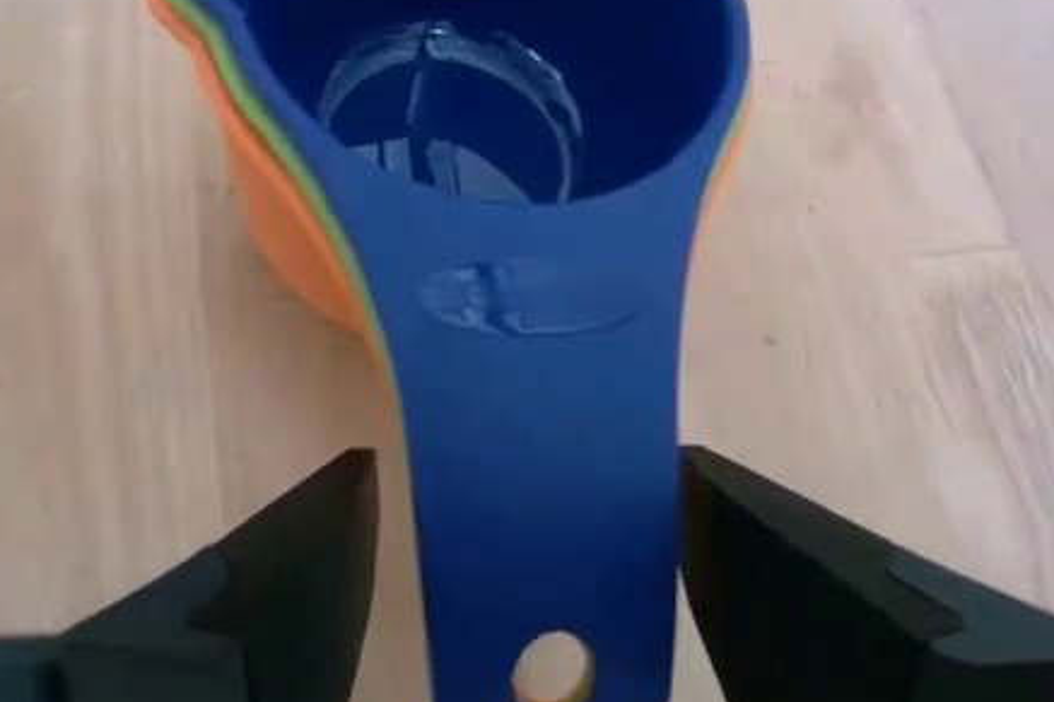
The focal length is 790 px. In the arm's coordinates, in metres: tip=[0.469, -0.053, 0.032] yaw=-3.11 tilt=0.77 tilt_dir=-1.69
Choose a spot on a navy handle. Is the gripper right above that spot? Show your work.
Navy handle: at (541, 437)
Going straight down, the gripper lands at: (518, 478)
Error right in the image ~ -0.003 m
Error up in the image ~ -0.001 m
Image right, in the arm's axes = (cos(yaw), sin(yaw)) = (cos(-3.11), sin(-3.11)) = (-1.000, -0.032)
Image up, in the arm's axes = (-sin(yaw), cos(yaw)) = (0.032, -1.000)
Move = error right * image right + error up * image up = -0.003 * (-1.000, -0.032) + (-0.001) * (0.032, -1.000) = (0.003, 0.001) m
Goal = tip + move = (0.469, -0.053) + (0.003, 0.001) = (0.472, -0.052) m
Length of the move = sqrt(0.003**2 + 0.001**2) = 0.003 m
Lined up (within 0.02 m)? 0.003 < 0.02, so yes
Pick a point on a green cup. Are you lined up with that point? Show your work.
Green cup: at (235, 83)
Going straight down, the gripper lands at: (518, 478)
Error right in the image ~ -0.041 m
Error up in the image ~ 0.040 m
Image right, in the arm's axes = (cos(yaw), sin(yaw)) = (cos(-3.11), sin(-3.11)) = (-1.000, -0.032)
Image up, in the arm's axes = (-sin(yaw), cos(yaw)) = (0.032, -1.000)
Move = error right * image right + error up * image up = -0.041 * (-1.000, -0.032) + 0.040 * (0.032, -1.000) = (0.042, -0.039) m
Goal = tip + move = (0.469, -0.053) + (0.042, -0.039) = (0.511, -0.092) m
Length of the move = sqrt(0.042**2 + (-0.039)**2) = 0.057 m
Lined up (within 0.02 m)? 0.057 >= 0.02, so no
